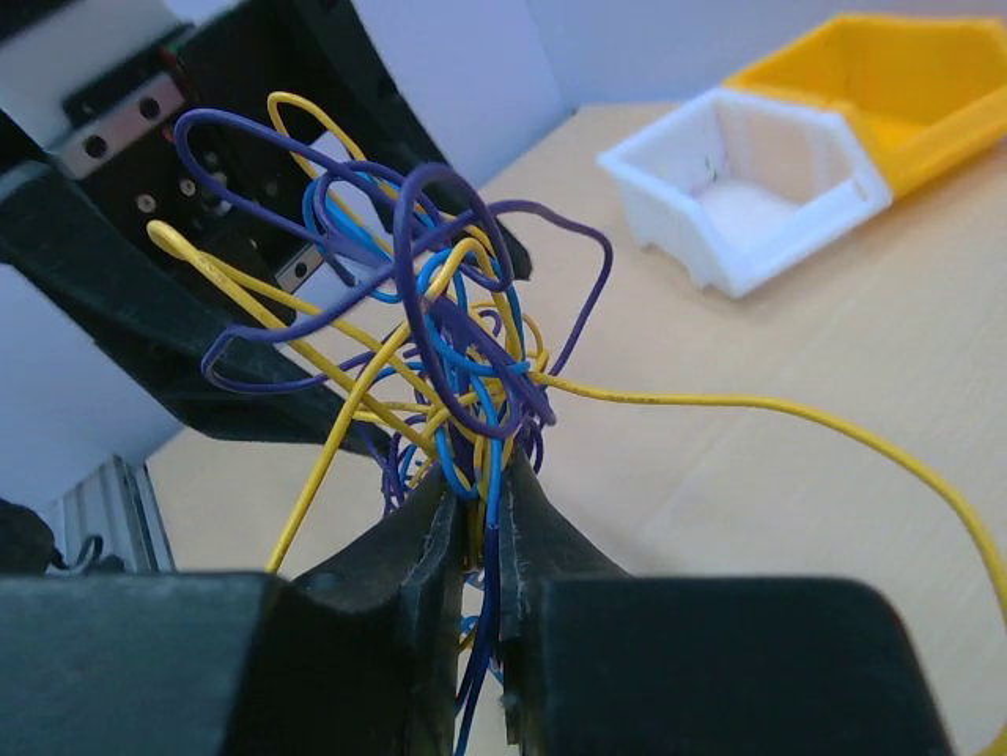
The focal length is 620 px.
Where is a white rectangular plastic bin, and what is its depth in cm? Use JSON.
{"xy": [743, 181], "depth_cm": 53.1}
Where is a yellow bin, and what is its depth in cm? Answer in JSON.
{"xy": [918, 85], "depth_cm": 46.8}
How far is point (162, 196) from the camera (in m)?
0.186
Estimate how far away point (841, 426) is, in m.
0.320
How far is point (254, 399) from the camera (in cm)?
19.5
